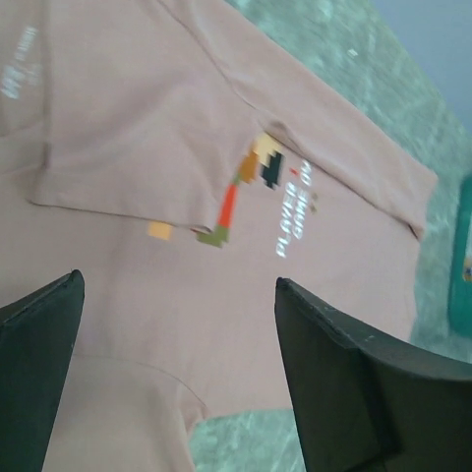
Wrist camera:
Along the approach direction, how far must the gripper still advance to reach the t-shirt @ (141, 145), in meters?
approximately 0.162m
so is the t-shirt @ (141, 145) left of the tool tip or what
yes
